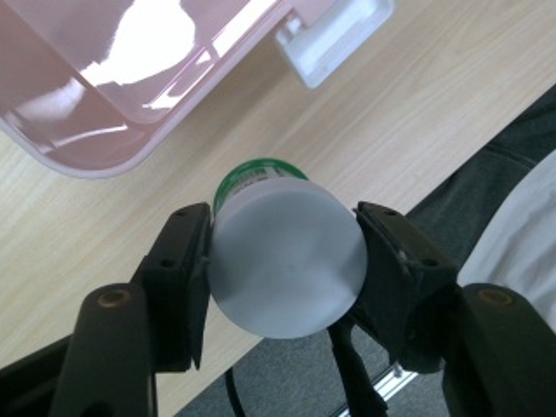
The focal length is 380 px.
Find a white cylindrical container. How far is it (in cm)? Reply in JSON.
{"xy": [289, 247], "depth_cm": 9.0}
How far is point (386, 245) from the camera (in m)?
0.08
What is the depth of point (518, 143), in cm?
37.2
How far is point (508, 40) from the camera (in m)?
0.26
